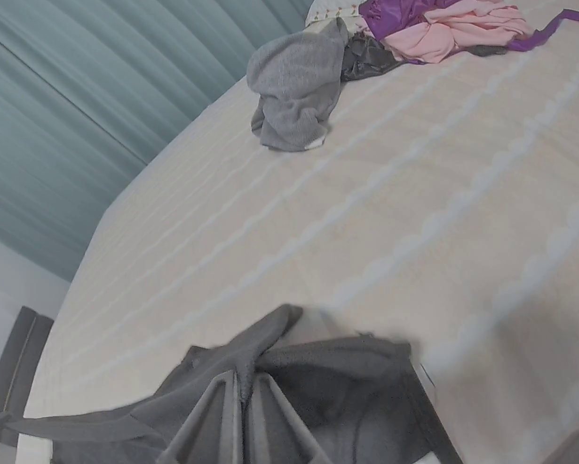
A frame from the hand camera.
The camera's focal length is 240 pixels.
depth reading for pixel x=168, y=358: 0.238 m
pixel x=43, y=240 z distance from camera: 1.427 m
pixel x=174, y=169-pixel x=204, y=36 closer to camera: Pixel x=174, y=169
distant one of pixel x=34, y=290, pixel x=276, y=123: Pixel x=34, y=290
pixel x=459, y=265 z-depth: 0.156 m
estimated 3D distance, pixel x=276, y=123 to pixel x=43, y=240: 2.353 m
